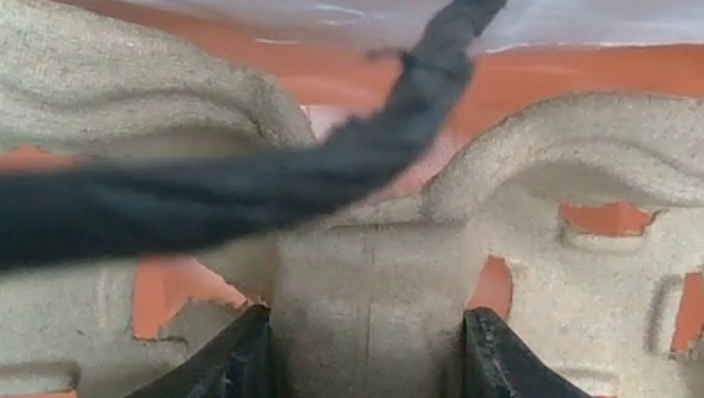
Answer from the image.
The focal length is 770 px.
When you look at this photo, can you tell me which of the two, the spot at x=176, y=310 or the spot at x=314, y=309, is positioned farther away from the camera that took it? spot at x=176, y=310
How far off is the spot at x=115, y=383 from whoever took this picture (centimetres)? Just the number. 15.6
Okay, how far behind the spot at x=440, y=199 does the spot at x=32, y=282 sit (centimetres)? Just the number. 3.0
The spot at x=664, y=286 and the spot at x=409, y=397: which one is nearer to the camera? spot at x=409, y=397
